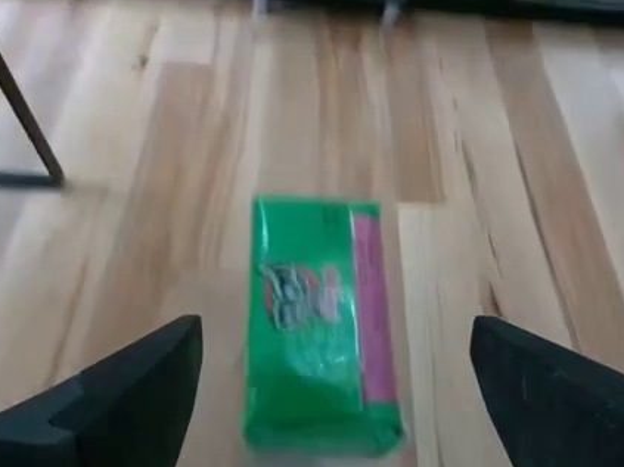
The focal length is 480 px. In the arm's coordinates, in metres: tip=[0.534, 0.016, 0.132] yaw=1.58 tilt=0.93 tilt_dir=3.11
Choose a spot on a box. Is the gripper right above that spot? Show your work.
Box: pixel (319, 326)
Going straight down, the gripper lands at: (336, 362)
Offset right in the image ≈ -0.004 m
Offset up in the image ≈ 0.010 m
Image right, in the arm's axes = (cos(yaw), sin(yaw)) = (cos(1.58), sin(1.58)) = (-0.009, 1.000)
Image up, in the arm's axes = (-sin(yaw), cos(yaw)) = (-1.000, -0.009)
Move = offset right × image right + offset up × image up = -0.004 × (-0.009, 1.000) + 0.010 × (-1.000, -0.009) = (-0.010, -0.004) m
New position = tip + move = (0.534, 0.016) + (-0.010, -0.004) = (0.524, 0.012) m
Distance to move = √((-0.010)² + (-0.004)²) = 0.011 m
Lined up (within 0.02 m)? 0.011 < 0.02, so yes
